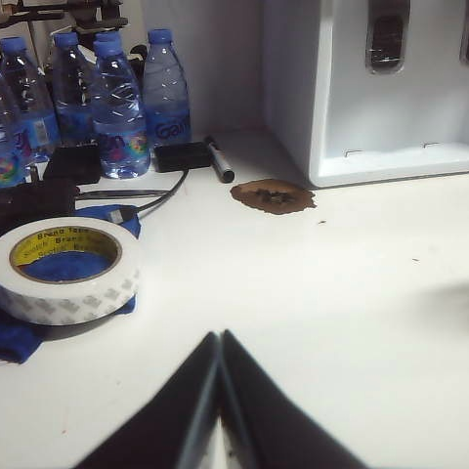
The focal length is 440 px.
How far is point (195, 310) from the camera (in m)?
0.36
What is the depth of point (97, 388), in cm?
30.1
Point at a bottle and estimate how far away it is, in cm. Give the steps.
Location: (166, 102)
Endpoints: (157, 30), (172, 144)
Size in the image = √((172 − 157)² + (144 − 30)²) = 115 px
Physical size ≈ 14.9 cm
Distance from the camera = focal length × physical size ÷ size in the image = 440 × 14.9 ÷ 115 = 57.0 cm
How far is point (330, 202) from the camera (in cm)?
49.7
